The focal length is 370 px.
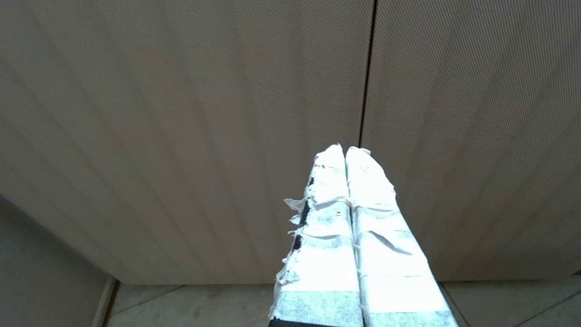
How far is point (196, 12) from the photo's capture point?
262 millimetres

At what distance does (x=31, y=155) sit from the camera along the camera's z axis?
1.309 feet

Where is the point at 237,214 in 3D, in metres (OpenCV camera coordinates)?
(-0.067, 0.066, 0.483)

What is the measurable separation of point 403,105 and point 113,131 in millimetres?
268

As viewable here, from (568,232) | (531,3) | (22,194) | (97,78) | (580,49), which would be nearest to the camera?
(531,3)

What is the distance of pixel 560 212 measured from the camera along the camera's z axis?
0.464 meters

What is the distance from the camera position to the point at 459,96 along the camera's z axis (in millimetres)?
309

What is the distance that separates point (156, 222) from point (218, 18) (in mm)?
327

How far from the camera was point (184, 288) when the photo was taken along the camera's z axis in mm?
771

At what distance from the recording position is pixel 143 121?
35.1 cm

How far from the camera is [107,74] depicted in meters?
0.310

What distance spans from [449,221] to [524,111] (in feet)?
0.696

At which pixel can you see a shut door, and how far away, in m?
[175,116], 0.343 m

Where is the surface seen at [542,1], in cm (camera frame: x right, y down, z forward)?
(16.6, -10.7, 24.0)

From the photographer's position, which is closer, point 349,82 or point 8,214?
point 349,82

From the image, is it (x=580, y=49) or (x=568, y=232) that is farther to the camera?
(x=568, y=232)

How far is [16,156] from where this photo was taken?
1.320 ft

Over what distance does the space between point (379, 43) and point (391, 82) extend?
1.58 inches
